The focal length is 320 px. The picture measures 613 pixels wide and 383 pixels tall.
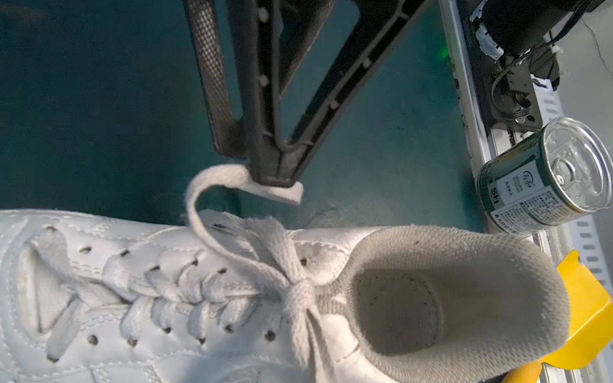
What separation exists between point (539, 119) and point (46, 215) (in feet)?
1.268

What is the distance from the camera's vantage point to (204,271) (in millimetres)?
110

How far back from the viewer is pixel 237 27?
9.3cm

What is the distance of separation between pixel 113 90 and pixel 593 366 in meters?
0.415

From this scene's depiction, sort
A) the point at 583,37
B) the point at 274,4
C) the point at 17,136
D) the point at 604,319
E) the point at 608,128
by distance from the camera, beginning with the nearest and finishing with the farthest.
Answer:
1. the point at 274,4
2. the point at 17,136
3. the point at 604,319
4. the point at 608,128
5. the point at 583,37

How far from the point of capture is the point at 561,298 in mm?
114

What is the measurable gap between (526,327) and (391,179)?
0.490 feet

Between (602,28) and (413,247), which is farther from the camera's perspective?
(602,28)

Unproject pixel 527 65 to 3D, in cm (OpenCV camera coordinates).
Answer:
(22.6, -11.8, 33.4)

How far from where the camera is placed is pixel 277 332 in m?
0.100

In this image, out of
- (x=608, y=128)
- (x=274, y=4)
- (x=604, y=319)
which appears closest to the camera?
(x=274, y=4)

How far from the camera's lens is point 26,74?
202 mm

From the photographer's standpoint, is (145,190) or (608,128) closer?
(145,190)

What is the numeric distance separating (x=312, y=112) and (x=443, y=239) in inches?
2.94

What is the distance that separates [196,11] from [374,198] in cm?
16.5

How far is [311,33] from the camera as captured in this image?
0.130 metres

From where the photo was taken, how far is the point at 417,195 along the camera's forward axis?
25.5cm

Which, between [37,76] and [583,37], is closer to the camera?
[37,76]

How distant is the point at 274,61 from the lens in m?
0.097

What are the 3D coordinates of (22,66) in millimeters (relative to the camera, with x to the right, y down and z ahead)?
(-163, -65, 203)

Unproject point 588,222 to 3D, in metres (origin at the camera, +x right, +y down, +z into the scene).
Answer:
(0.283, 0.029, 0.304)

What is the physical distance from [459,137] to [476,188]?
4.8 centimetres

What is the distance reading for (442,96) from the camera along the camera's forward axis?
30.5cm
